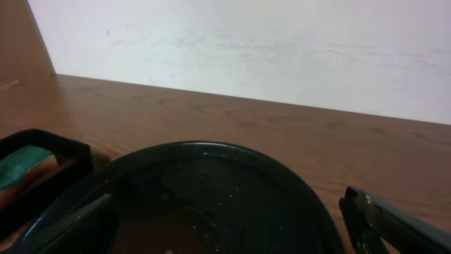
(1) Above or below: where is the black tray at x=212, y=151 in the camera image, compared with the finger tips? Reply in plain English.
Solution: The black tray at x=212, y=151 appears above the finger tips in the camera image.
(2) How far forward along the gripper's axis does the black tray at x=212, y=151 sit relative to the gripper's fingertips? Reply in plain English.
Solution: 27.5 centimeters in the pointing direction.
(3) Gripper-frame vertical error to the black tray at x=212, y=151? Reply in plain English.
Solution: Move the gripper 13.6 centimeters down.
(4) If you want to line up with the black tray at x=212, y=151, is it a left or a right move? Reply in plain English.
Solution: For the black tray at x=212, y=151, it's left.
